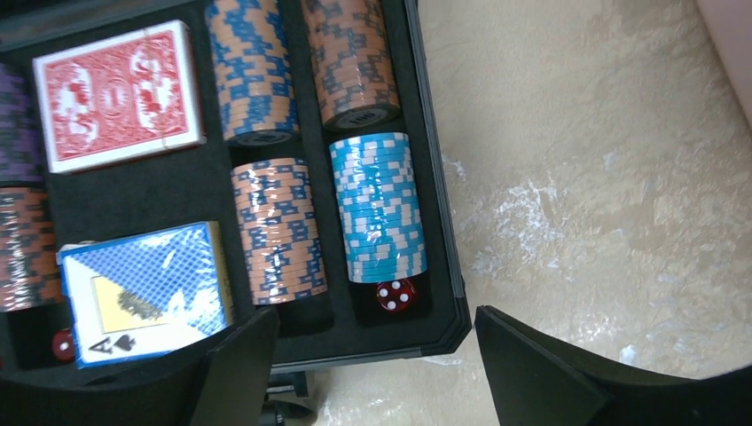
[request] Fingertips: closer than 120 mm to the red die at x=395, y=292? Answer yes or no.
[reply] Yes
